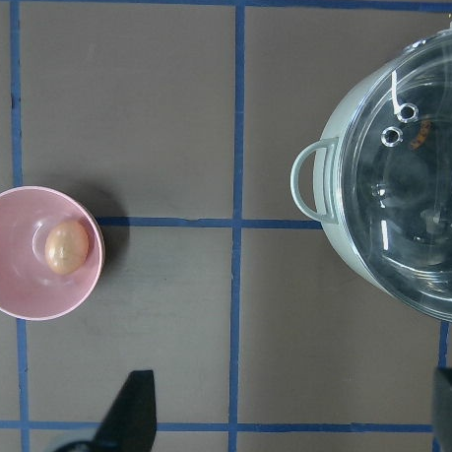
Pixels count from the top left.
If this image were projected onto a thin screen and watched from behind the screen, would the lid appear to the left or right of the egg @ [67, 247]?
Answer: left
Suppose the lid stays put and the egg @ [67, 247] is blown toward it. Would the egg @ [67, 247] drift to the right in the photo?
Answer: yes
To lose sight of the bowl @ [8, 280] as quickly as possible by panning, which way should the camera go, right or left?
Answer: right
